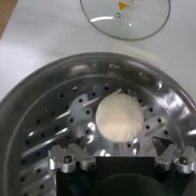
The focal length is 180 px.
Question: width of the baozi at (x=120, y=118)? (Unit: metres) A rough figure will do. Digits only.
Answer: 0.07

Question: The baozi at (x=120, y=118) is how far from the camera? (Unit: metres) A rough figure will do. Digits only.
Answer: 0.25

